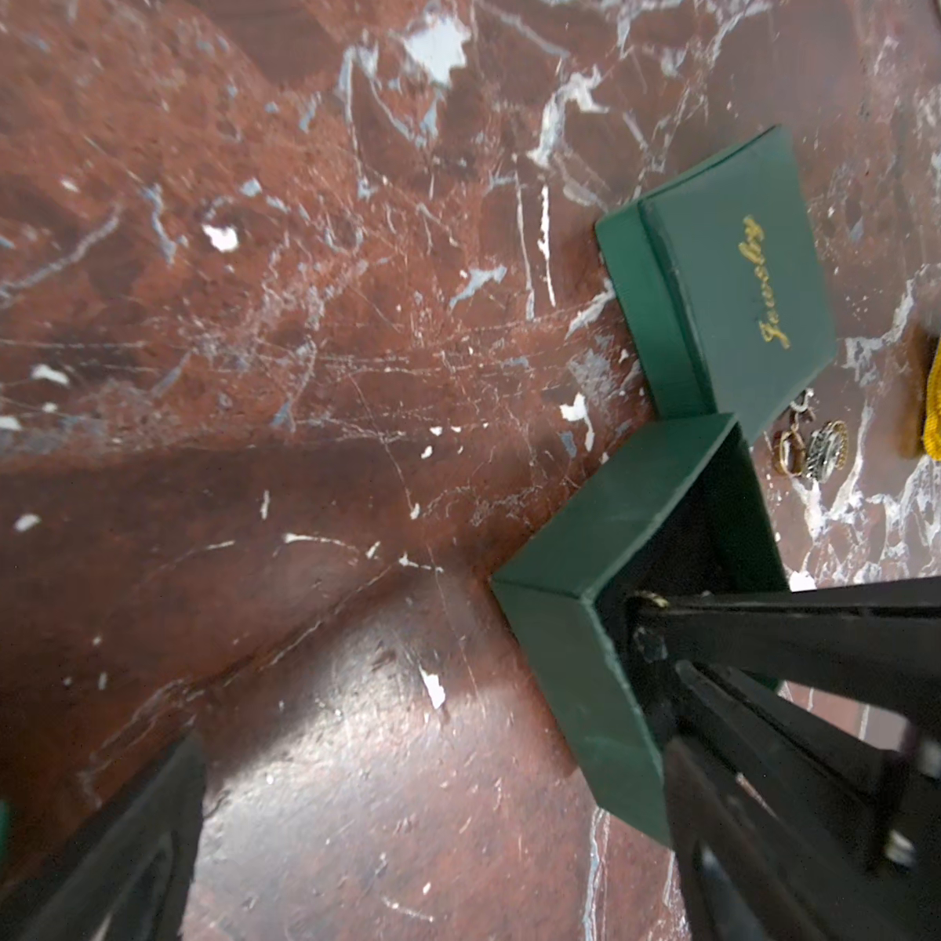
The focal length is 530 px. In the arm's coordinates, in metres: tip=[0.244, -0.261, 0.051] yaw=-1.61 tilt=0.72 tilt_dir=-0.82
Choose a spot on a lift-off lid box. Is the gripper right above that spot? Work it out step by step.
Lift-off lid box: at (601, 569)
Going straight down, the gripper lands at: (352, 692)
Error right in the picture ≈ 0.044 m
Error up in the picture ≈ 0.030 m
Picture right, in the arm's axes = (cos(yaw), sin(yaw)) = (cos(-1.61), sin(-1.61)) = (-0.039, -0.999)
Picture up, in the arm's axes = (-sin(yaw), cos(yaw)) = (0.999, -0.039)
Move = error right × picture right + error up × picture up = 0.044 × (-0.039, -0.999) + 0.030 × (0.999, -0.039) = (0.028, -0.045) m
New position = tip + move = (0.244, -0.261) + (0.028, -0.045) = (0.272, -0.306) m
Distance to move = √(0.028² + (-0.045)²) = 0.053 m
Lined up (within 0.02 m)? 0.053 ≥ 0.02, so no
